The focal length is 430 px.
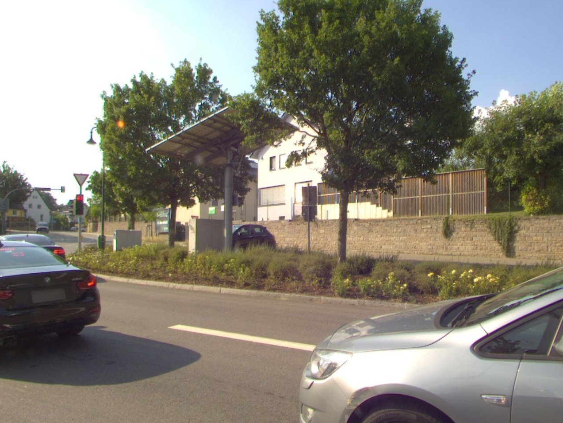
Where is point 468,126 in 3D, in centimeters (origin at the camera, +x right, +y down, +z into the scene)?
(427, -187, 984)

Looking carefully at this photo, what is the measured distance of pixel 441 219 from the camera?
23.6m

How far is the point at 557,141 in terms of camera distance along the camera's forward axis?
1853 centimetres

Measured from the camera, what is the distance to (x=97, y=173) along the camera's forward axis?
31.2 m

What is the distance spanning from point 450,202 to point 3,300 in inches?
965

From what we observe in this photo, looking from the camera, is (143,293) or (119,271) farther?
(119,271)

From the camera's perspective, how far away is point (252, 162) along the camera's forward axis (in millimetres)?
20501

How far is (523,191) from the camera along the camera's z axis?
2190 centimetres

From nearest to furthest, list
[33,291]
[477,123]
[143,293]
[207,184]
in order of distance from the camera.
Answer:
[33,291] → [477,123] → [143,293] → [207,184]

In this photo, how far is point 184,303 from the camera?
9.29 metres

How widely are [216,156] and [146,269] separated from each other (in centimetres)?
505

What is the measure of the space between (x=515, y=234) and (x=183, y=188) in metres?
15.7

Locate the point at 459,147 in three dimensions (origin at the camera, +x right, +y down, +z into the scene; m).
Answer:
(4.06, -1.39, 9.83)

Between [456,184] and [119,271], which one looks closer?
[119,271]

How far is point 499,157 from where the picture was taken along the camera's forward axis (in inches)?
804

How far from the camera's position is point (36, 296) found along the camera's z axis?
205 inches

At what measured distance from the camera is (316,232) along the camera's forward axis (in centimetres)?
3099

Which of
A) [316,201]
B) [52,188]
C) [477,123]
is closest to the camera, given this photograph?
[477,123]

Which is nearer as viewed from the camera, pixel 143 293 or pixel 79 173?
pixel 143 293

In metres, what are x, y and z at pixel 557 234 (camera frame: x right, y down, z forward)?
(12.43, 1.00, 19.06)

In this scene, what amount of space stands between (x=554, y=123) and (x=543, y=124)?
2.14 feet

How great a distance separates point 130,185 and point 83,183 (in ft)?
31.8

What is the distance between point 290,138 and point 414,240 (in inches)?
598
